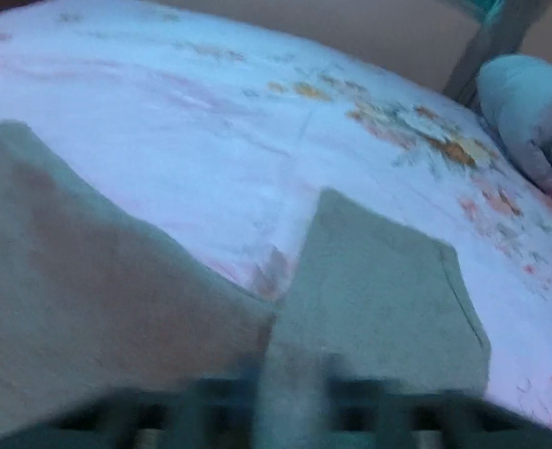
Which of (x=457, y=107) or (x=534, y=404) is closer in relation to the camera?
(x=534, y=404)

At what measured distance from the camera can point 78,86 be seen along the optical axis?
1.273 feet

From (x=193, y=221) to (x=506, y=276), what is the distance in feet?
1.03

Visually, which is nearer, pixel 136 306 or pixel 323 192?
pixel 136 306

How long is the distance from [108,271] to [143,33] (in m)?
0.68

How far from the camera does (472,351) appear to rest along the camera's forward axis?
0.683ft

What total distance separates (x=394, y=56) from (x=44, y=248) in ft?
5.52

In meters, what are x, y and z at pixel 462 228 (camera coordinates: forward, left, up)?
(0.380, -0.207, 0.000)

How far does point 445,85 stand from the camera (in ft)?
5.05

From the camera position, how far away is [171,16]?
92.0 centimetres

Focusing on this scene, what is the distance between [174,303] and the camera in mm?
164

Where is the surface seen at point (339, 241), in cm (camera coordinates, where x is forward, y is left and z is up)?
(26.1, -4.5, -1.2)

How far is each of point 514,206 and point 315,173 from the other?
1.260ft

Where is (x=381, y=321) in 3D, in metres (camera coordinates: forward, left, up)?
(0.200, -0.060, -0.054)

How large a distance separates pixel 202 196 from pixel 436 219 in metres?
0.25

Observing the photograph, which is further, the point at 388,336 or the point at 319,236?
the point at 319,236

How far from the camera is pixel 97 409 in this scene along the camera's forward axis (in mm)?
72

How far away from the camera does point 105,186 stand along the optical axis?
254mm

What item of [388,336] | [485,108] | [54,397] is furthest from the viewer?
[485,108]

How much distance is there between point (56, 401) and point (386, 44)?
5.683 feet

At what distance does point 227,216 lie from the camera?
0.876 ft

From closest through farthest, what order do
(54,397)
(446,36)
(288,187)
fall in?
(54,397), (288,187), (446,36)

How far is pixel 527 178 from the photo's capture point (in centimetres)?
72.8
